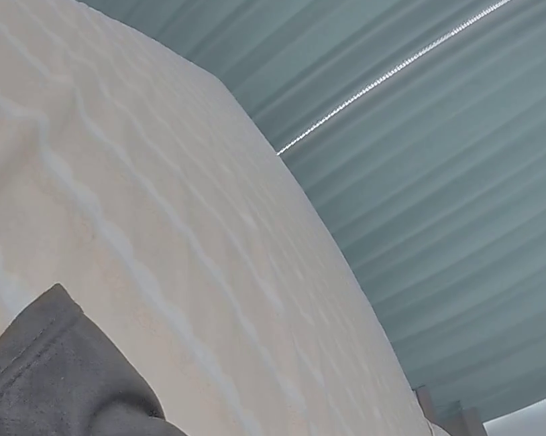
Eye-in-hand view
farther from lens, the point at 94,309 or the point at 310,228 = point at 310,228
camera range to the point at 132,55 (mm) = 510
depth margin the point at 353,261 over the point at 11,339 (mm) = 1623
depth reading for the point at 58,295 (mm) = 125
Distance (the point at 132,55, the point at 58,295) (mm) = 492
